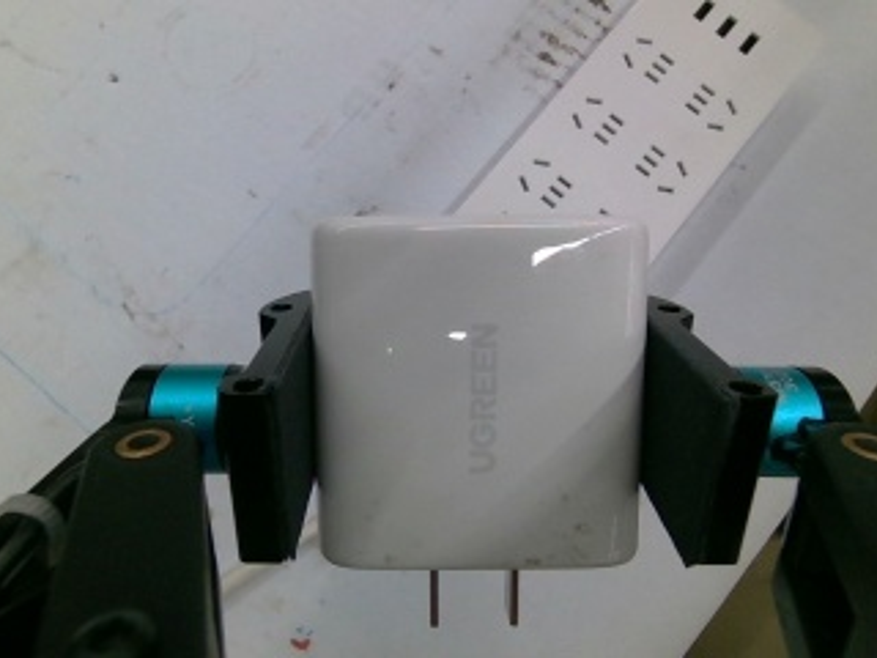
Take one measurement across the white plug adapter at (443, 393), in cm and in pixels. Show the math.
True size ~ 4.8 cm
Opposite edges: (319, 393), (639, 393)
Size in the image = 639 - 319 = 320 px
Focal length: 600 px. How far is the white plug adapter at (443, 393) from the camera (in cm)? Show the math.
Depth = focal length * true size / size in the image = 600 * 4.8 / 320 = 9.0 cm
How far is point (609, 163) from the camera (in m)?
0.28
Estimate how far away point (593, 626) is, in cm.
28.0
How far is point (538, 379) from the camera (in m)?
0.09
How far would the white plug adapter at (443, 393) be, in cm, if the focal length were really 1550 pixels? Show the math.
Depth = focal length * true size / size in the image = 1550 * 4.8 / 320 = 23.2 cm
